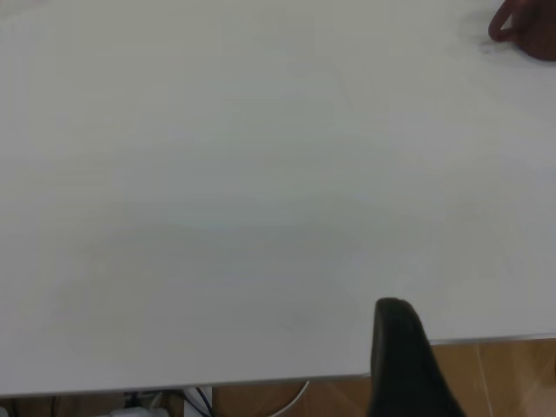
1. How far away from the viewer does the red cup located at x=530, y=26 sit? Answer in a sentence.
From the viewpoint of this photo, the red cup located at x=530, y=26 is 55.7 centimetres away.
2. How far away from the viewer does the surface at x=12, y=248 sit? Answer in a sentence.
From the viewpoint of this photo, the surface at x=12, y=248 is 50.3 centimetres away.
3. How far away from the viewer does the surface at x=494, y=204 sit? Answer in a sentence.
From the viewpoint of this photo, the surface at x=494, y=204 is 51.2 centimetres away.
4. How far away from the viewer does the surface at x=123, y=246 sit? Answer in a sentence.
From the viewpoint of this photo, the surface at x=123, y=246 is 50.2 centimetres away.
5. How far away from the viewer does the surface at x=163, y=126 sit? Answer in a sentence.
From the viewpoint of this photo, the surface at x=163, y=126 is 56.2 centimetres away.
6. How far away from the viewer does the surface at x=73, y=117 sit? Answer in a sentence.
From the viewpoint of this photo, the surface at x=73, y=117 is 56.8 centimetres away.
